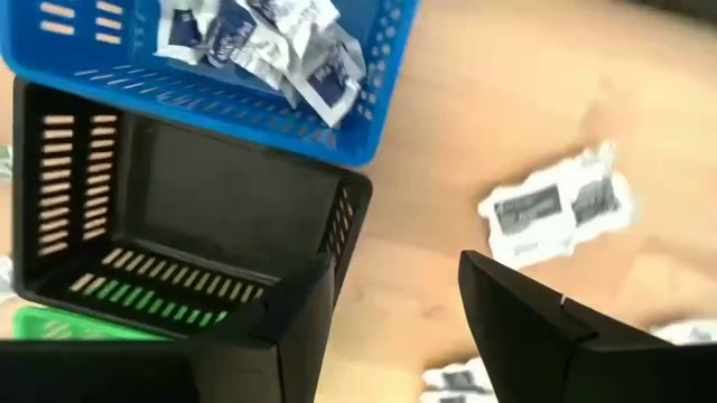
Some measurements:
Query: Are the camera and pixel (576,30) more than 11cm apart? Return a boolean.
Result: True
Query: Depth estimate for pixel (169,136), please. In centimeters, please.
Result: 20.2cm.
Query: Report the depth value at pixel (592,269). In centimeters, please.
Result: 22.5cm.
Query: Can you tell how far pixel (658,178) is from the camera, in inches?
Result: 8.1in.
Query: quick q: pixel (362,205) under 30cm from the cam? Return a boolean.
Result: True
